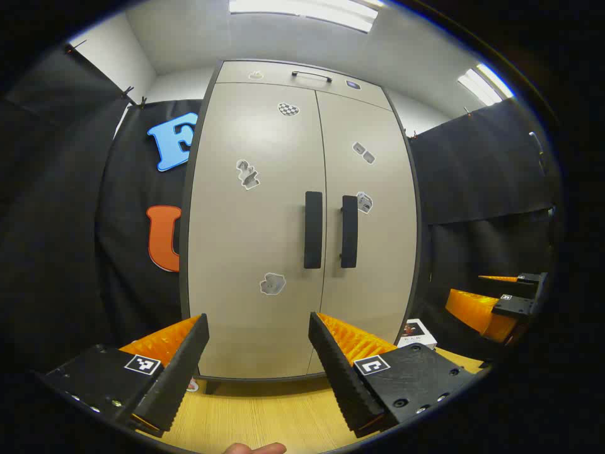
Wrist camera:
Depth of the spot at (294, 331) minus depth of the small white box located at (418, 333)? -19.5 cm
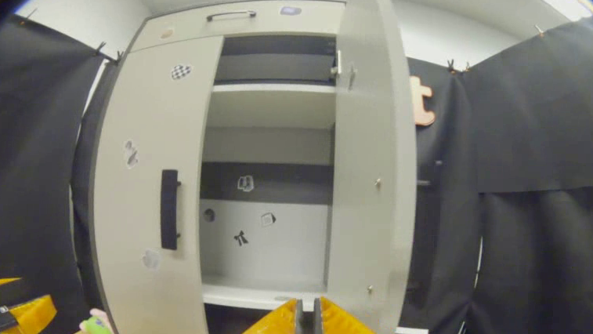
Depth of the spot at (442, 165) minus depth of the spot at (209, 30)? 44.8 cm
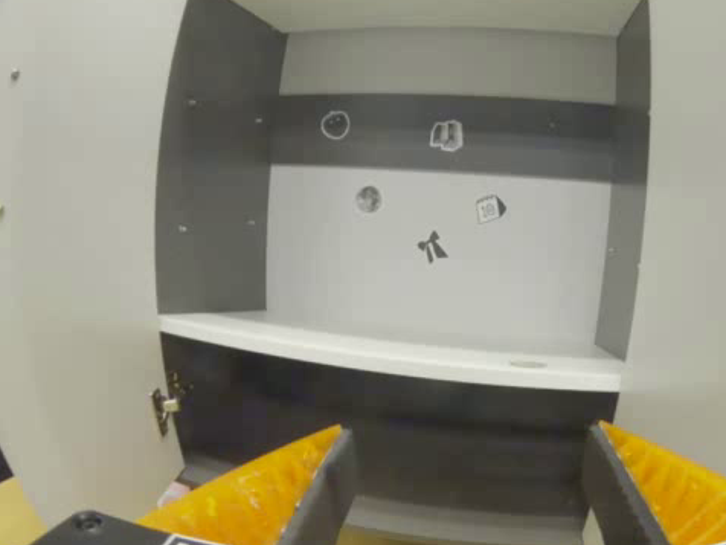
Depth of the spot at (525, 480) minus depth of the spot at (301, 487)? 39.8 cm
